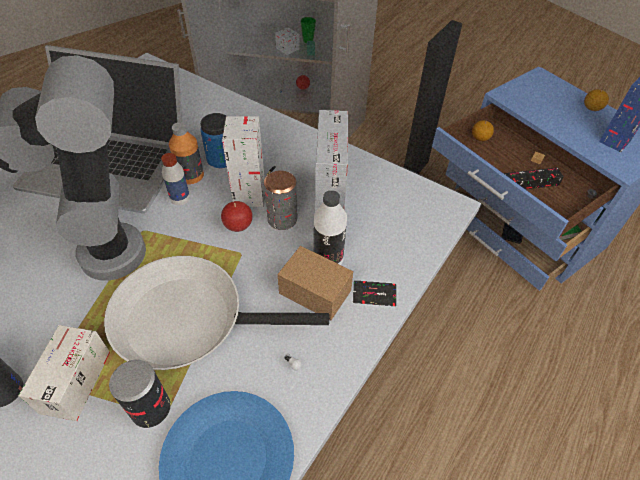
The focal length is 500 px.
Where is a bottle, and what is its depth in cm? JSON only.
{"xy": [174, 180], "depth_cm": 107.9}
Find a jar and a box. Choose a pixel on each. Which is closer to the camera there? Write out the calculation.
Jar: at (213, 139), depth: about 114.1 cm
Box: at (315, 282), depth: about 93.0 cm
Compare the depths: 93.0 < 114.1
Closer: box
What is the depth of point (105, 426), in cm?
82.4
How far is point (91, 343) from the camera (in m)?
0.837
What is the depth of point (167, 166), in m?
1.056
